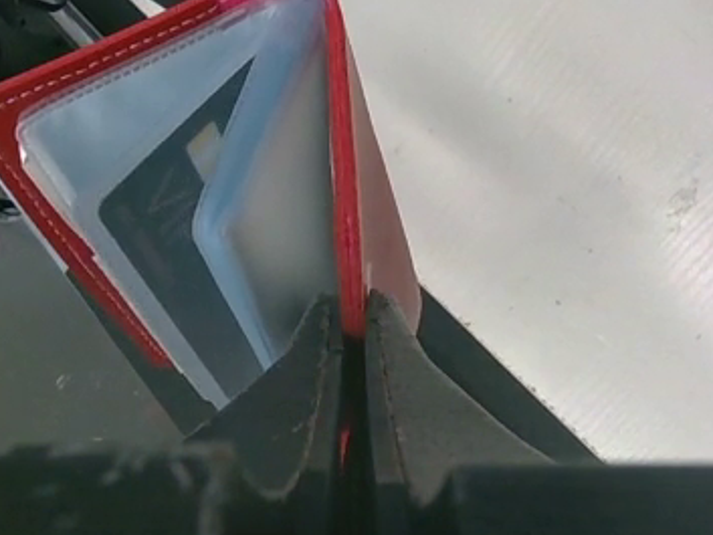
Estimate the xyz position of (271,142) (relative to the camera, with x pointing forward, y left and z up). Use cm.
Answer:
(14.5, 1.6, 2.3)

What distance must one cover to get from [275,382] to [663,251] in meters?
0.29

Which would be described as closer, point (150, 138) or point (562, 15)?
point (150, 138)

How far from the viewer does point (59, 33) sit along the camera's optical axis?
514mm

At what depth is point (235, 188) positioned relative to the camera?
0.458 ft

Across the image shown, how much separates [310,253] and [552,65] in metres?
0.27

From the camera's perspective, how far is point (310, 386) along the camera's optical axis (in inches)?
3.85

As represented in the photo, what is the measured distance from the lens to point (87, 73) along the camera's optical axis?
15.9 cm

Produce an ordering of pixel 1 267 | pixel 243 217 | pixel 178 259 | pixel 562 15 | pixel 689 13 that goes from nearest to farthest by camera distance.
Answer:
pixel 243 217
pixel 178 259
pixel 689 13
pixel 562 15
pixel 1 267

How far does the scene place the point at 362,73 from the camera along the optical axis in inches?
16.81

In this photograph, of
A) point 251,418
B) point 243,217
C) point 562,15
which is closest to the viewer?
point 251,418

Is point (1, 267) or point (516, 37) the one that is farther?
point (1, 267)

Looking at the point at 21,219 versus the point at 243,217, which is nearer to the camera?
the point at 243,217

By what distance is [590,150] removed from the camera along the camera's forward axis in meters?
0.37

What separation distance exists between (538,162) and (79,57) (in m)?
0.27

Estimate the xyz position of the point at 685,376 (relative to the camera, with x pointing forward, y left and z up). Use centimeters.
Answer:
(34.7, -14.5, -4.8)

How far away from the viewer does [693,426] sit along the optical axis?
0.34 m

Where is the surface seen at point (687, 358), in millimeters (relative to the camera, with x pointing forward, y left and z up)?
(347, -145, -40)

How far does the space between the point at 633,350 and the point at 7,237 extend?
42.4cm

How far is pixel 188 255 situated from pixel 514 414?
259mm

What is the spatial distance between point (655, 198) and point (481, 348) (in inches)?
4.29

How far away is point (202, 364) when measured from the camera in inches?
6.83

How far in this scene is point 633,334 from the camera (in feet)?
1.17
